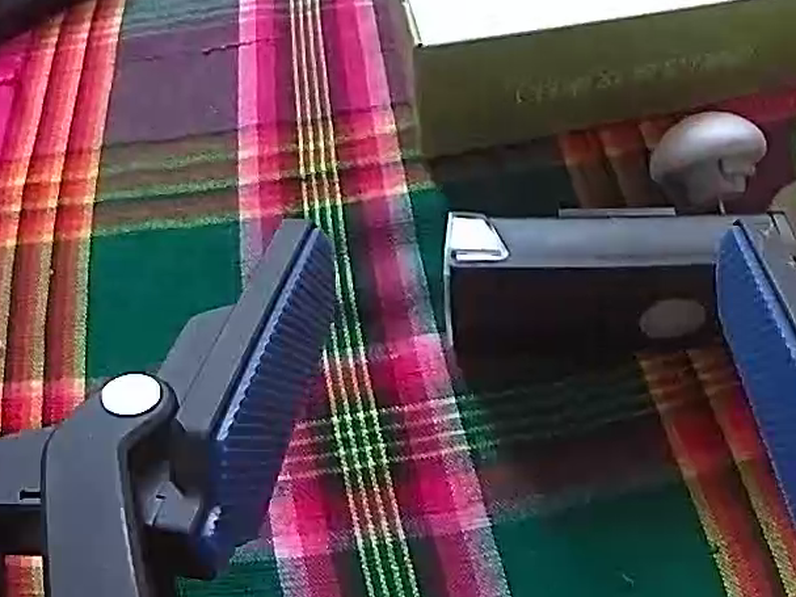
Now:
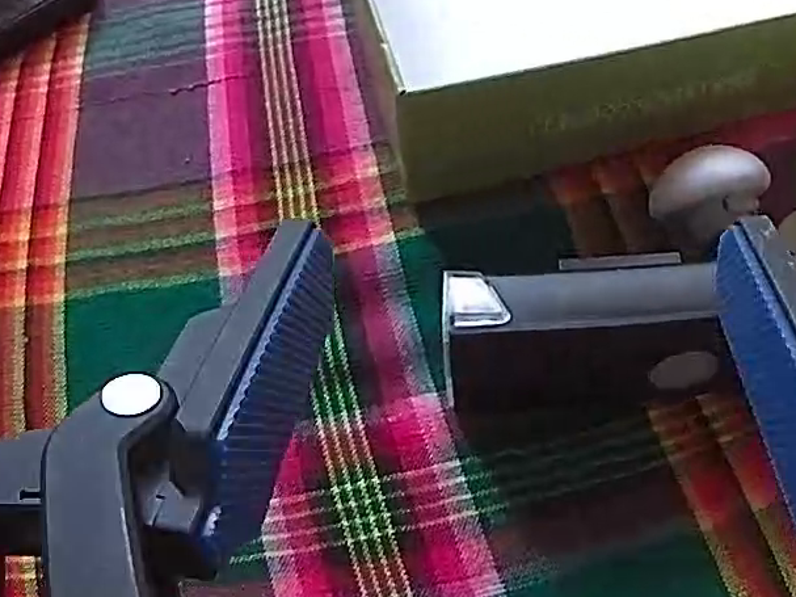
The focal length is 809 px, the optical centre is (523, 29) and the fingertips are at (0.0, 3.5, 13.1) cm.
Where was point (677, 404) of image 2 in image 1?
[668, 355]
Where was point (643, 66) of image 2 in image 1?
[651, 34]
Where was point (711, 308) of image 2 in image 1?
[700, 262]
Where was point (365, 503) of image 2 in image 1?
[362, 433]
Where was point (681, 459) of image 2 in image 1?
[668, 408]
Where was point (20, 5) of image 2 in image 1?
out of view
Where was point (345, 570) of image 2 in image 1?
[339, 496]
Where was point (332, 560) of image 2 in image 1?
[327, 487]
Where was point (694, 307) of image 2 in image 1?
[684, 255]
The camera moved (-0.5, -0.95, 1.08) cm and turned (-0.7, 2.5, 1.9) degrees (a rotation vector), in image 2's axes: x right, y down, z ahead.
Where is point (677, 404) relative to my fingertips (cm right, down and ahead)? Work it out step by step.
In image 1: (668, 355)
Lens distortion: too large to triangulate
Depth ≈ 14.3 cm
Right of the camera ≈ 3.0 cm
Down from the camera ≈ 7.3 cm
From the fingertips = (right, down, depth) − fingertips = (3.0, 7.3, 14.3) − (0.0, 3.5, 13.1) = (3.0, 3.8, 1.2) cm
Would the fingertips close on that exact spot? no
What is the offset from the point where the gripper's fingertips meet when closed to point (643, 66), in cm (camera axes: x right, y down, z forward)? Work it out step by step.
In image 1: (651, 34)
Lens distortion: small
With the camera's turn undone = (651, 34) rotated by (0.7, -2.5, -1.9) degrees = (615, 20)
Disparity in y = 20 − 66 = -46 px
Pixels from centre = 20 − 29 = -9 px
Depth = (focal length × move down − pixels from centre × move ahead) ÷ disparity = (809 × (-0.95) − (-9) × 1.08) ÷ (-46) = (-768.55 − (-9.72)) ÷ (-46) = -758.83 ÷ (-46) = 16.5 cm
Right of the camera = (x − centre x) × depth ÷ focal length = (643 − 523) × 16.5 ÷ 809 = 2.4 cm
Down from the camera = (y − centre y) × depth ÷ focal length = (66 − 29) × 16.5 ÷ 809 = 0.8 cm
From the fingertips = (right, down, depth) − fingertips = (2.4, 0.8, 16.5) − (0.0, 3.5, 13.1) = (2.4, -2.7, 3.4) cm
Would the fingertips close on that exact spot? no
